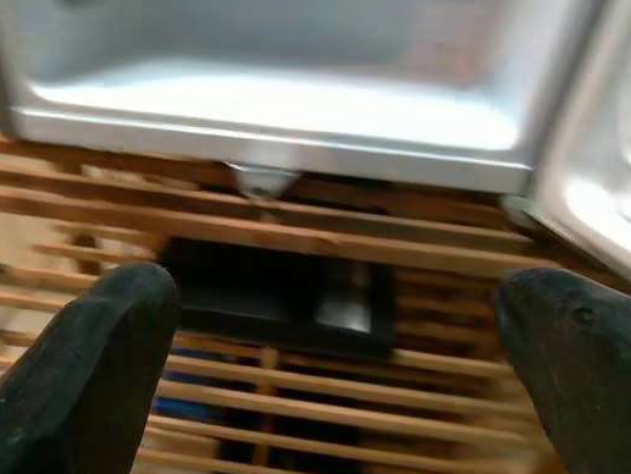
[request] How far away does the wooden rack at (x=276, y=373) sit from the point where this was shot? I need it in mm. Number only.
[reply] 457
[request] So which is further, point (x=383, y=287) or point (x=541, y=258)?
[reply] point (x=383, y=287)
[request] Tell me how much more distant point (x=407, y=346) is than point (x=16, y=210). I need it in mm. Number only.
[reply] 181
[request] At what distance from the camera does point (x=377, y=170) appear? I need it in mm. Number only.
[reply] 364
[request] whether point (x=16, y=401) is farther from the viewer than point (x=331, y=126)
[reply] no
